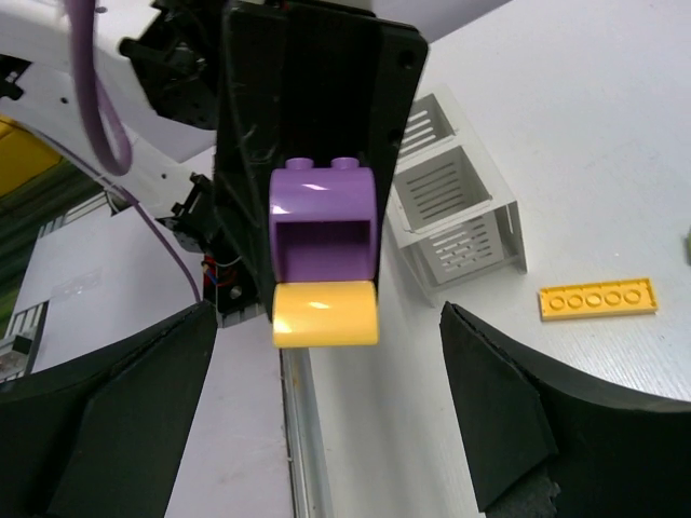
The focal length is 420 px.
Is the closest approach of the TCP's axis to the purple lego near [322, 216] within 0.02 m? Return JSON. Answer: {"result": false}
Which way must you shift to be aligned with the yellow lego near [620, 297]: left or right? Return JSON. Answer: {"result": "right"}
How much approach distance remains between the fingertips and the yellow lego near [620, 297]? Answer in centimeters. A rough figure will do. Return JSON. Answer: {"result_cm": 14}
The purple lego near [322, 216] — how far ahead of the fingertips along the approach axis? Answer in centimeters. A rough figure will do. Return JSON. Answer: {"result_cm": 1}
